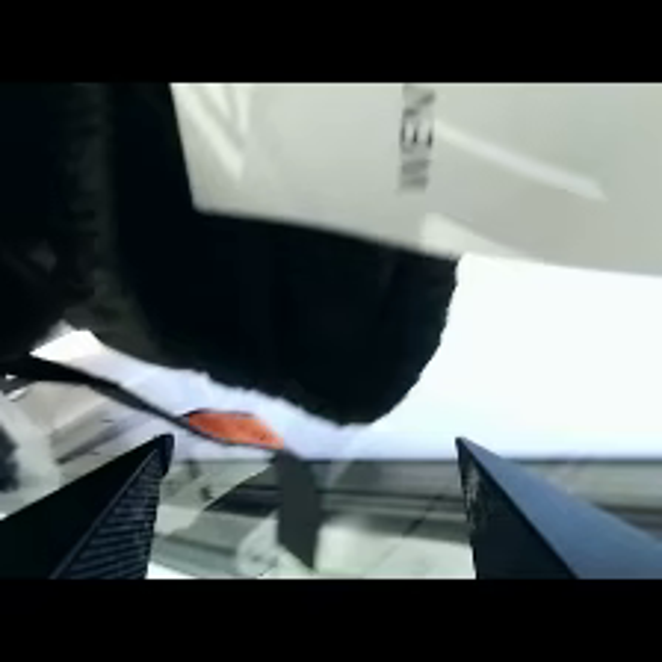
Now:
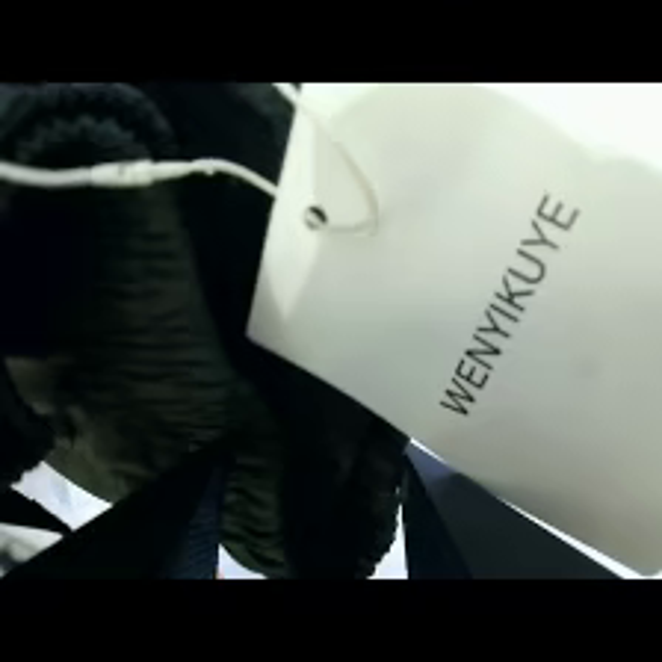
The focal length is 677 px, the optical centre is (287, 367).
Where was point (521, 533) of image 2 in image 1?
on the gripper
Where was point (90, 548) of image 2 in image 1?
on the gripper
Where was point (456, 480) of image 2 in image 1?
on the gripper
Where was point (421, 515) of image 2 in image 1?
on the gripper
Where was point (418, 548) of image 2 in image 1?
on the gripper
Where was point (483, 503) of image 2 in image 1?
on the gripper
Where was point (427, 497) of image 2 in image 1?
on the gripper
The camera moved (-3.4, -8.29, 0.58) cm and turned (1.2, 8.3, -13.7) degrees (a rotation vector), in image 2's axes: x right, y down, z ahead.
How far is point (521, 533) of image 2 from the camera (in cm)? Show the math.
Match in image 1: it moves with the camera, so can't triangulate
Depth by eye ≈ 11.4 cm
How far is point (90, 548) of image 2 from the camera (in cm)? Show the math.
Match in image 1: it moves with the camera, so can't triangulate
Depth by eye ≈ 10.7 cm
